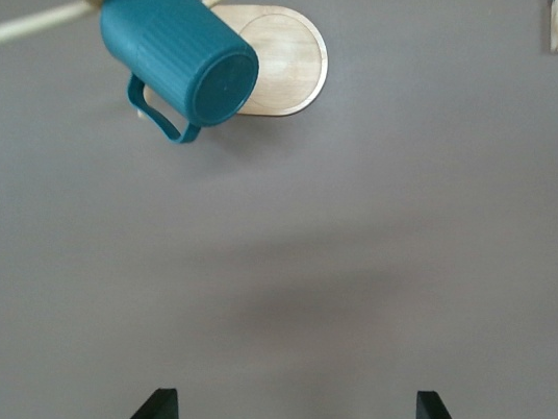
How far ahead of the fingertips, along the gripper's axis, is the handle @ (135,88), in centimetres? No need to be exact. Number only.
20

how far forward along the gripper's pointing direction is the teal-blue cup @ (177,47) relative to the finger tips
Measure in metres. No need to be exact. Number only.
0.14

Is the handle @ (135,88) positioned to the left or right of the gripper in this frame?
left

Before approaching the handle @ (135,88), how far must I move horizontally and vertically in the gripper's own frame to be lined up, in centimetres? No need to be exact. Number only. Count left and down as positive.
(16, -18)

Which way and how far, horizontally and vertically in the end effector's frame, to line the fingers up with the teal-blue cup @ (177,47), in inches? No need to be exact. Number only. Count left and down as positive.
(4, -8)

